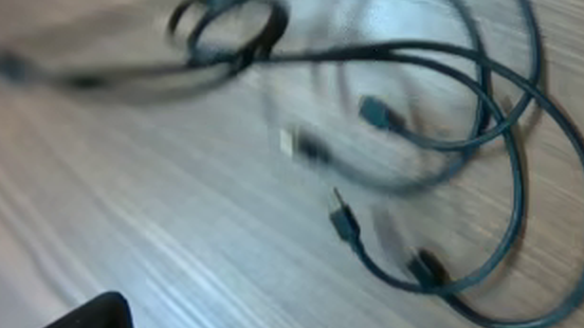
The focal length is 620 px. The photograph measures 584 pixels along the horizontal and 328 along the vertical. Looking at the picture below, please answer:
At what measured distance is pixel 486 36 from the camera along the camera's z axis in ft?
1.175

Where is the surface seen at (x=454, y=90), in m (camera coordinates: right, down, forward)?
(0.101, -0.046, 0.369)

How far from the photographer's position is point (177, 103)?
499mm

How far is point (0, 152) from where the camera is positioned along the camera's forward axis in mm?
622

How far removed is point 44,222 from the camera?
0.581 m

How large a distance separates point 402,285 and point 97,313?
312mm

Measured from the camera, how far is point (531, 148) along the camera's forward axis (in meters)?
0.342

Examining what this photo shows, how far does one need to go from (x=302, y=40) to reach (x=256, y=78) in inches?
1.80

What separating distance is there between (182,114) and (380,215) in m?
0.186

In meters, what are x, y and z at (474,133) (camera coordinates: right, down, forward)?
(0.111, -0.018, 0.361)

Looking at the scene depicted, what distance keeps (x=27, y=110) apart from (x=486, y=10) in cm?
43.7

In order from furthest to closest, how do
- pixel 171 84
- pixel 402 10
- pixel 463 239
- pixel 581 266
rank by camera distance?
pixel 171 84
pixel 402 10
pixel 463 239
pixel 581 266

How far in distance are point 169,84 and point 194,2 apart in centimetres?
6.8

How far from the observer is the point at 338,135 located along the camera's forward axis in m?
0.415

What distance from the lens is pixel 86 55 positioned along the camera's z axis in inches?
22.18

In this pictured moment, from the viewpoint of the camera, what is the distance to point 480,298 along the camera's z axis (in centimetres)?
35.7

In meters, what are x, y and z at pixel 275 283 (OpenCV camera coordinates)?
(-0.009, 0.081, 0.439)

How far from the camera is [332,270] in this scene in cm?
41.4

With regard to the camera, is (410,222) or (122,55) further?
(122,55)

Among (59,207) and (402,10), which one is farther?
(59,207)

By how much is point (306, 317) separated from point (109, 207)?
0.671 feet

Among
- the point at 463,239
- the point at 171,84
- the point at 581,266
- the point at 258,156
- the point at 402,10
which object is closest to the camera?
the point at 581,266

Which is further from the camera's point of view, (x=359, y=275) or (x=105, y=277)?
(x=105, y=277)
